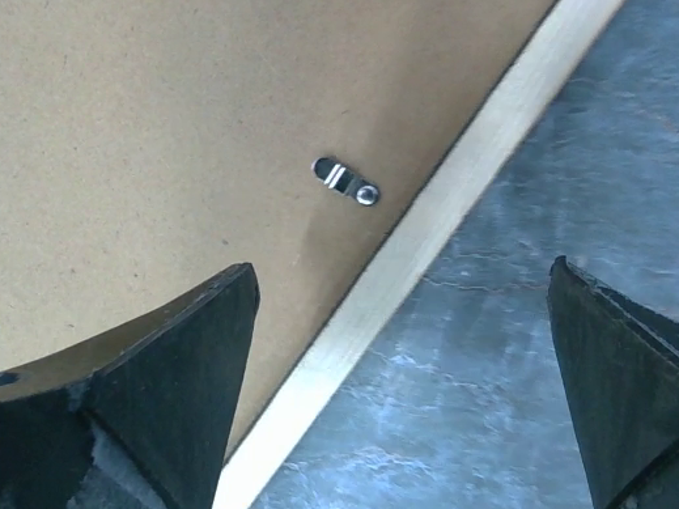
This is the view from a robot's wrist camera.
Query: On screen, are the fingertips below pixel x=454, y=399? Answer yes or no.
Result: no
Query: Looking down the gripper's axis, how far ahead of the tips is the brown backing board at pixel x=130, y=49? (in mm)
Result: 64
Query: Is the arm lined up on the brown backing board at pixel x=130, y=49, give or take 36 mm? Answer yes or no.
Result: no
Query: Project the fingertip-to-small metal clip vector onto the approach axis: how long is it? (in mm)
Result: 39
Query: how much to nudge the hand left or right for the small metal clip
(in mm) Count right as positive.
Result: -21
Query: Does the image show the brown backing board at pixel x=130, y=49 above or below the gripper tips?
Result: above
